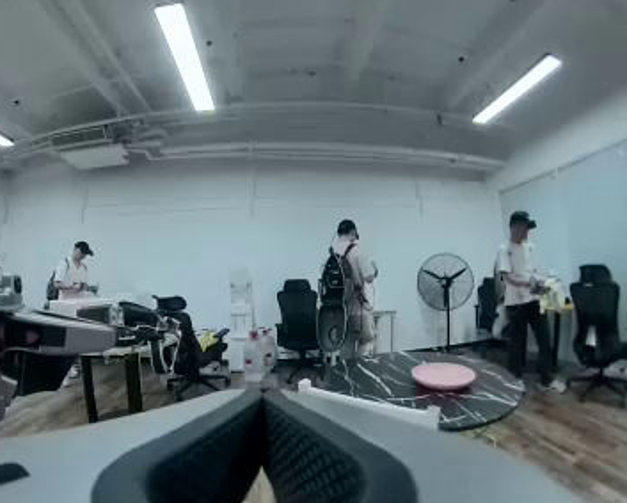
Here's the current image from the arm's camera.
(1) With point (219, 278) as zero, what's the depth of point (484, 146) in metres? No need to be exact. Answer in JSON.
Solution: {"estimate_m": 0.7}
(2) The chair @ (297, 317) — depth in metres? No need to be exact. Answer in JSON.
Solution: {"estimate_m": 3.2}
(3) i need the depth for point (382, 255)
Report lengths in metres. No need to be exact. Answer in JSON.
Solution: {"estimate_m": 3.7}
(4) what's the gap in depth from point (141, 105) to point (393, 176)
Report lengths in metres. No need to be exact. Answer in JSON.
Solution: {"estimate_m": 1.2}
(5) Which one is less deep in the scene, point (230, 231) or point (224, 18)? Answer in JSON.
Solution: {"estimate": "point (224, 18)"}
(6) Judging from the image, how far is point (393, 176) from the chair @ (297, 317) in metres? No need to be exact. Answer in JSON.
Solution: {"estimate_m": 2.4}
